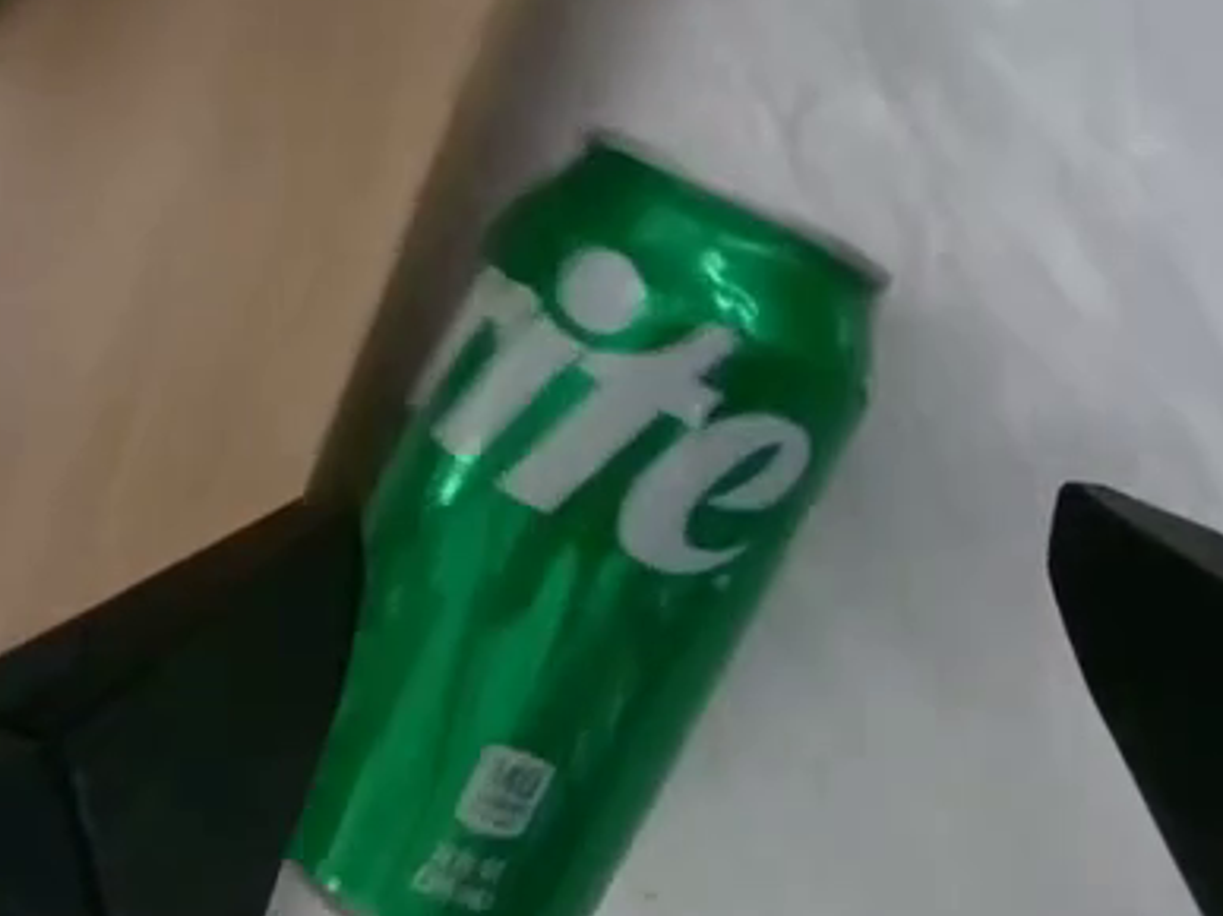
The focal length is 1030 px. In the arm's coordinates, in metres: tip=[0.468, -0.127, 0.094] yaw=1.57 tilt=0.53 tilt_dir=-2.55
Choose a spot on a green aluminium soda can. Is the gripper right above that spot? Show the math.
Green aluminium soda can: at (643, 380)
Going straight down, the gripper lands at: (776, 519)
Offset right in the picture ≈ -0.013 m
Offset up in the picture ≈ 0.018 m
Picture right, in the arm's axes = (cos(yaw), sin(yaw)) = (cos(1.57), sin(1.57)) = (0.001, 1.000)
Picture up, in the arm's axes = (-sin(yaw), cos(yaw)) = (-1.000, 0.001)
Move = offset right * picture right + offset up * picture up = -0.013 * (0.001, 1.000) + 0.018 * (-1.000, 0.001) = (-0.018, -0.013) m
Target = tip + move = (0.468, -0.127) + (-0.018, -0.013) = (0.450, -0.140) m
Length of the move = sqrt((-0.018)^2 + (-0.013)^2) = 0.022 m
Lined up (within 0.02 m)? 0.022 >= 0.02, so no
